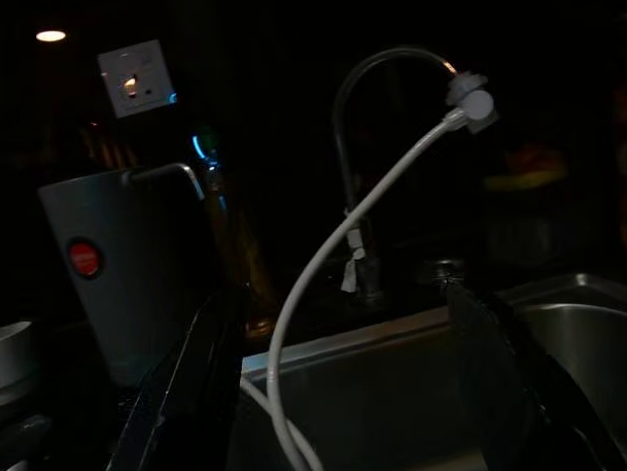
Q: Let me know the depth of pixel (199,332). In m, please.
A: Estimated at 0.079 m.
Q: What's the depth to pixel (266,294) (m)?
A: Pixel (266,294) sits about 0.526 m away.
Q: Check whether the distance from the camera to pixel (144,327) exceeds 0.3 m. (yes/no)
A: yes
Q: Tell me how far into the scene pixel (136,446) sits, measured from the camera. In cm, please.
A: 5.9 cm.
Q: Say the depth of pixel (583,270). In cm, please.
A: Looks like 50.6 cm.
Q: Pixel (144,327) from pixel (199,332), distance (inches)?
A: Estimated: 16.3 in.
